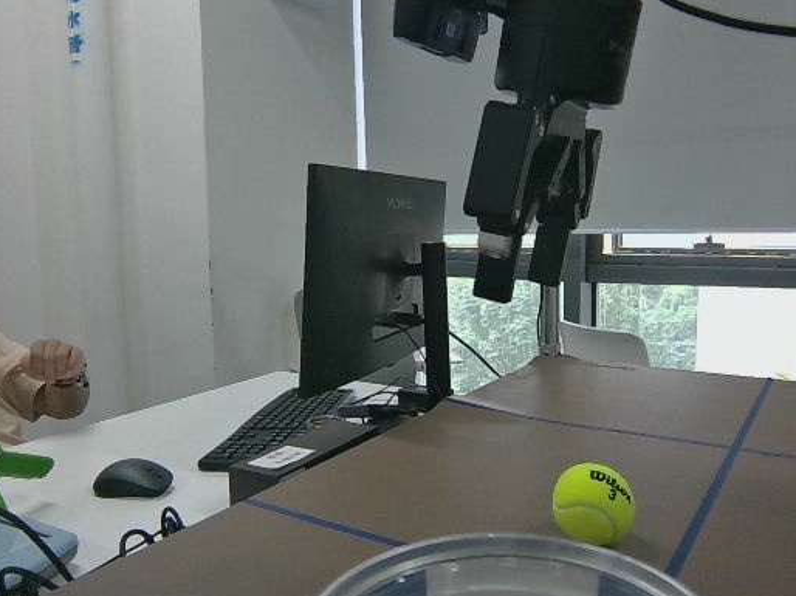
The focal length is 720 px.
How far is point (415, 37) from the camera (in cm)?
41.6
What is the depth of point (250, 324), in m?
2.390
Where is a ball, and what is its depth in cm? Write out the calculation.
Location: (593, 494)
Opposite edges: (553, 504), (634, 504)
Span in the image = 634 - 553 = 81 px
Real span ≈ 6.6 cm
Depth = focal length × real span / span in the image = 720 × 6.6 / 81 = 58.7 cm
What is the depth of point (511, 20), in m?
0.388
